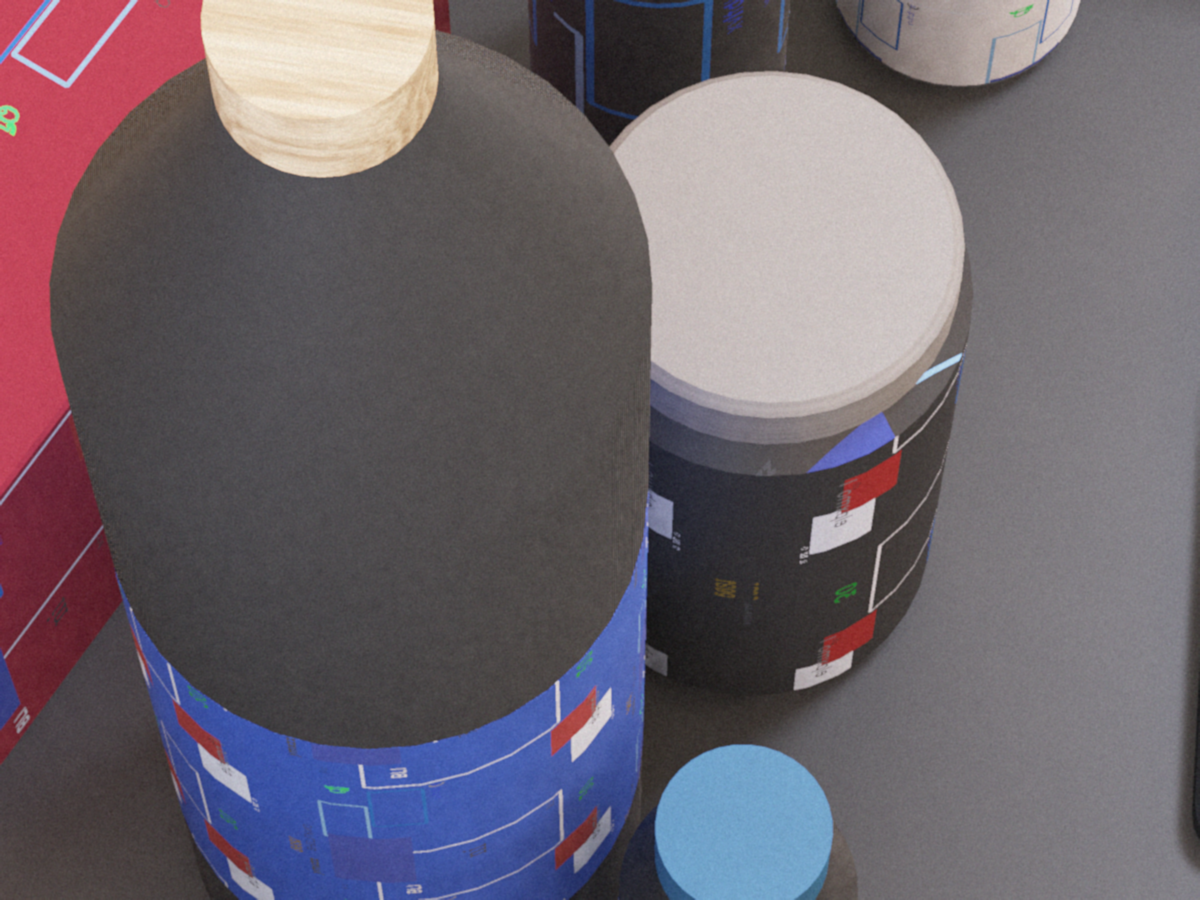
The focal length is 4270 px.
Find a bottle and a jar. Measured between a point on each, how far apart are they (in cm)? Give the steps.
Bottle: pixel (372, 455), depth ≈ 59.3 cm
Jar: pixel (791, 374), depth ≈ 72.4 cm
Gap in the image plane ≈ 6.6 cm
Depth gap = 72.4 - 59.3 = 13.1 cm
Straight-line distance = √(gap in the image plane² + depth gap²) = √(6.6² + 13.1²) = 14.7 cm
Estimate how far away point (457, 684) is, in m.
0.66
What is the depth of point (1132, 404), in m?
0.87
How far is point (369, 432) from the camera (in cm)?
59.0
